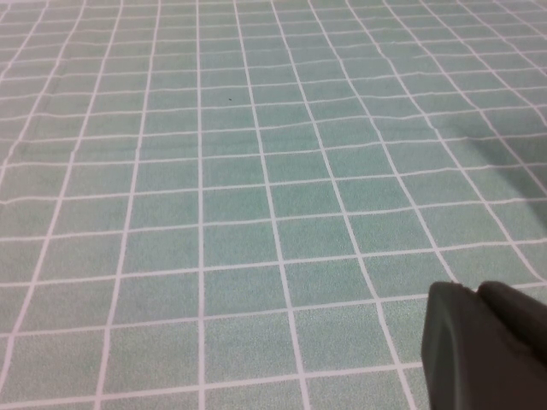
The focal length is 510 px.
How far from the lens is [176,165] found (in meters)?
0.413

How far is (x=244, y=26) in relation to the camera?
2.041 ft

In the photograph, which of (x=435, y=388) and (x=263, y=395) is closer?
(x=435, y=388)

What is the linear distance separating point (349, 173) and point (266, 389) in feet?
0.621

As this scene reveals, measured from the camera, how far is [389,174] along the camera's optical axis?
394 millimetres

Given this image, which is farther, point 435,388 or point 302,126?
point 302,126

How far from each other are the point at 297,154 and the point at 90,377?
22.9cm

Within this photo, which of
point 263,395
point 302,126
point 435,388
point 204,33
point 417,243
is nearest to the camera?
point 435,388

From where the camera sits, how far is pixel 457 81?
50.0 centimetres

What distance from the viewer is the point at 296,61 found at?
21.54 inches

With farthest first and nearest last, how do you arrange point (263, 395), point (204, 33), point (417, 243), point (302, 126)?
point (204, 33), point (302, 126), point (417, 243), point (263, 395)

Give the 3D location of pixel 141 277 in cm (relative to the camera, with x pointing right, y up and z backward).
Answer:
(-8.1, -4.1, -32.5)

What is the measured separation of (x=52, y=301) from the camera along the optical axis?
1.028 feet

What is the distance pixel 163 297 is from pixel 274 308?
2.67 inches

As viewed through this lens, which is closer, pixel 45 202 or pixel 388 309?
pixel 388 309

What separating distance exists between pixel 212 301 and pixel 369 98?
26.7 centimetres

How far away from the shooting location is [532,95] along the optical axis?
18.75 inches

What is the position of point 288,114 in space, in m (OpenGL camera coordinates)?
(0.016, 0.088, -0.465)

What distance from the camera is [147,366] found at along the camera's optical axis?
0.912 ft

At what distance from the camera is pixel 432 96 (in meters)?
0.480

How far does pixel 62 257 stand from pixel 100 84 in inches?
9.62

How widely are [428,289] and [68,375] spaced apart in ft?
0.681

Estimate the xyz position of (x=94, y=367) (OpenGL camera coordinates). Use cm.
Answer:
(-9.4, -8.3, -27.8)
